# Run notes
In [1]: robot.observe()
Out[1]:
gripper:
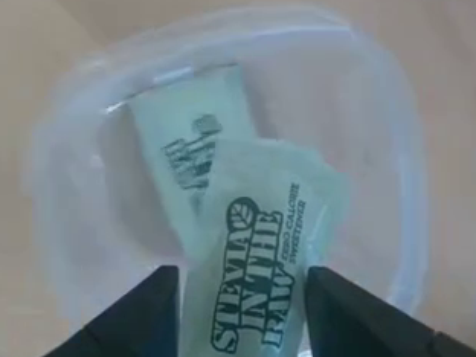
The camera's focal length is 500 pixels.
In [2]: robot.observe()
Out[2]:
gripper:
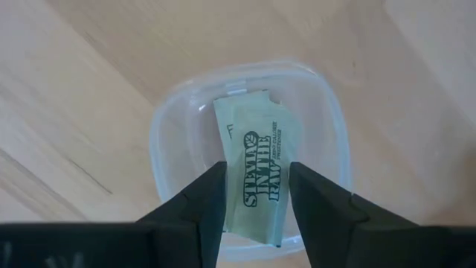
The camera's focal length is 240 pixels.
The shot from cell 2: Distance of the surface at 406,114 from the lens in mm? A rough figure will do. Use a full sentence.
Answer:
The camera's distance to the surface at 406,114 comes out to 149 mm.
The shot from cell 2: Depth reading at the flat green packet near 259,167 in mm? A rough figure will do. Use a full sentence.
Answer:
The flat green packet near 259,167 sits 94 mm from the camera.
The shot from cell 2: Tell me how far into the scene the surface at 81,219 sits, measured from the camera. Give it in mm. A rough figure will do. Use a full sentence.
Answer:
The distance from the camera to the surface at 81,219 is 172 mm.
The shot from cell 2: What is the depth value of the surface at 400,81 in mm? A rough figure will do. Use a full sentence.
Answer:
The camera sees the surface at 400,81 at a depth of 145 mm.
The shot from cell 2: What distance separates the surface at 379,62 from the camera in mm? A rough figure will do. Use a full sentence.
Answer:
The surface at 379,62 appears at a camera distance of 143 mm.
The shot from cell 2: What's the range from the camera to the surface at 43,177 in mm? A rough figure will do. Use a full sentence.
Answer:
The distance between the lens and the surface at 43,177 is 166 mm.
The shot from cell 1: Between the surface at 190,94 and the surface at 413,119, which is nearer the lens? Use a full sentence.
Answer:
Of the surface at 413,119 and the surface at 190,94, nearest the camera position is the surface at 190,94.
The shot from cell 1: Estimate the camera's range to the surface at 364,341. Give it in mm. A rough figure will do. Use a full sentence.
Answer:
The range from the camera to the surface at 364,341 is 76 mm.
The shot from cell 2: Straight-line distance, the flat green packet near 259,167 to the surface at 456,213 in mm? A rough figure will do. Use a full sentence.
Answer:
In the real scene, the flat green packet near 259,167 and the surface at 456,213 are separated by 161 mm, point to point.
